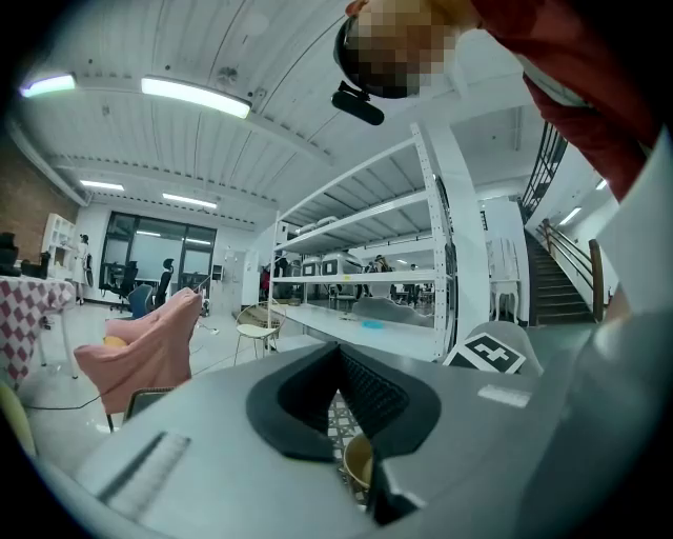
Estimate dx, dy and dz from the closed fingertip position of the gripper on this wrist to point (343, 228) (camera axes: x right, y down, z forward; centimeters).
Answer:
(9.4, -31.6, 116.3)

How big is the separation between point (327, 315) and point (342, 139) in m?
2.14

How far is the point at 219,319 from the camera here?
10.273 feet

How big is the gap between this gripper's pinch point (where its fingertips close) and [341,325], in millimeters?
1192

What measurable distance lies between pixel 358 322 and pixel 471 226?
1172mm

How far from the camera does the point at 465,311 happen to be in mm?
931

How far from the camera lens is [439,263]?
65.3 cm

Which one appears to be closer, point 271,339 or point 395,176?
point 395,176

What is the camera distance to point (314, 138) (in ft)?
5.76

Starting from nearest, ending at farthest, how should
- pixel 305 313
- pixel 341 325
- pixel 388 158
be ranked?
pixel 388 158, pixel 341 325, pixel 305 313

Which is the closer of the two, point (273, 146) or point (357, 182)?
point (357, 182)

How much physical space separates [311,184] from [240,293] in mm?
3461

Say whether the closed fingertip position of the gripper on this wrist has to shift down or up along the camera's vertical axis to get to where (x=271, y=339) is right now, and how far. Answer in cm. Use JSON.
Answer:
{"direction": "down", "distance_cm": 97.6}

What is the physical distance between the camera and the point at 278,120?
1.44 meters

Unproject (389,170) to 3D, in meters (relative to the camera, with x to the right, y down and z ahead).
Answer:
(0.446, -0.692, 1.070)

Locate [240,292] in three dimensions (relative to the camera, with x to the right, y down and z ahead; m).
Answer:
(-2.553, 0.873, 4.105)

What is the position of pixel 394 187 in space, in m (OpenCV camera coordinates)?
(0.570, -0.654, 1.288)

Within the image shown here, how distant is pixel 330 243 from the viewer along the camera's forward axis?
1700mm

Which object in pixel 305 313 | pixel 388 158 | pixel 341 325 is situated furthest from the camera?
pixel 305 313

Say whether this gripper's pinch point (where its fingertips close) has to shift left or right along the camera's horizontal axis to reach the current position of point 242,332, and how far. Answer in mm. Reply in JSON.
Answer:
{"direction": "left", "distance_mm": 839}

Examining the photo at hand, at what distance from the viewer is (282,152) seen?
6.496 feet

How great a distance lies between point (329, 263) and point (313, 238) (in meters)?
0.29

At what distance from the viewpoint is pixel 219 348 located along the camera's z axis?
1779 millimetres

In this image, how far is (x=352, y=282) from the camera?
40.68 inches

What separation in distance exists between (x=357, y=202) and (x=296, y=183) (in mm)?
1713

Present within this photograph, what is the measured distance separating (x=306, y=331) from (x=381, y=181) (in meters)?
2.25

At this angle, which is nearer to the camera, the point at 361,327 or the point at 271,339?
the point at 361,327
